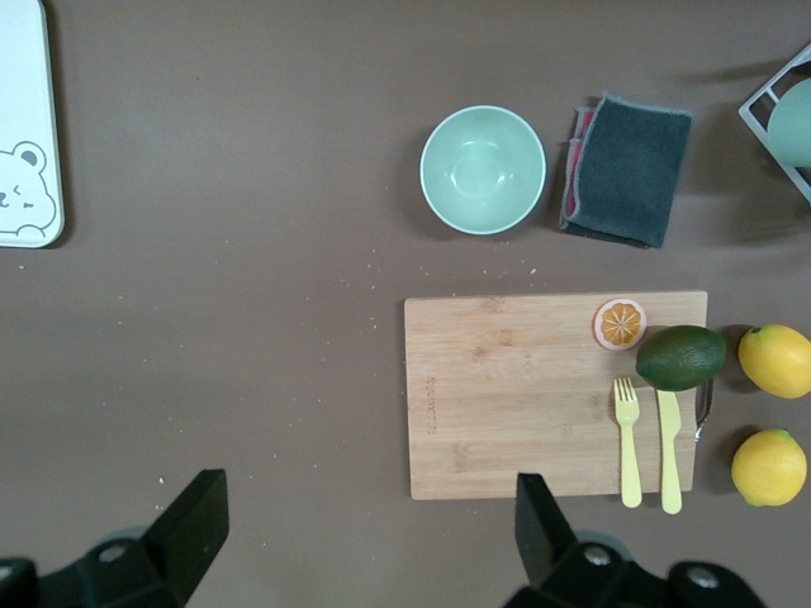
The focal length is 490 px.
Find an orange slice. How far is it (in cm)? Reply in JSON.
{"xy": [621, 322], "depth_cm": 52.6}
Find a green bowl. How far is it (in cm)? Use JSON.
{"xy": [483, 165], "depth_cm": 50.0}
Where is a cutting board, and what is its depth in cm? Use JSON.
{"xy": [511, 374], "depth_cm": 54.2}
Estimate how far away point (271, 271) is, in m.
0.541
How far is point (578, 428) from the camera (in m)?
0.553
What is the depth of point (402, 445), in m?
0.575
